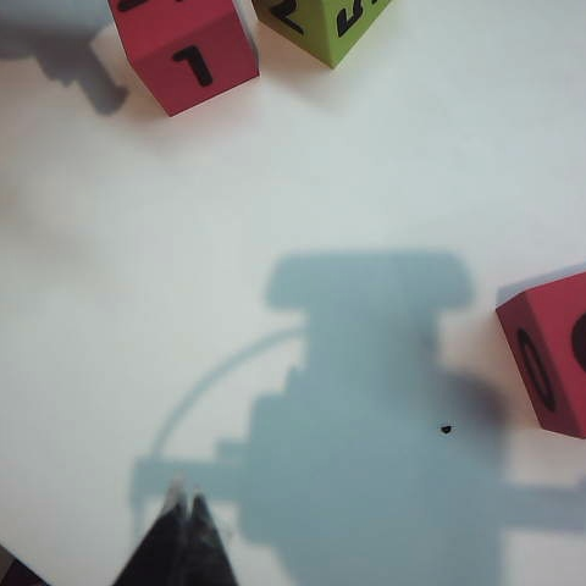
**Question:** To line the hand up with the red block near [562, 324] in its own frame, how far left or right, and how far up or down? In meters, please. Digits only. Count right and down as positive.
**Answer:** 0.110, 0.021

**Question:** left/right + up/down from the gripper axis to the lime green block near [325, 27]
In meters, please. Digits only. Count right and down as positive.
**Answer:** 0.041, -0.053

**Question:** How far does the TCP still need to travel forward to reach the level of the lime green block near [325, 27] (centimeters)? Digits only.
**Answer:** 19.9

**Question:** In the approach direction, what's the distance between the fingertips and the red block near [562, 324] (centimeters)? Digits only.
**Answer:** 8.7

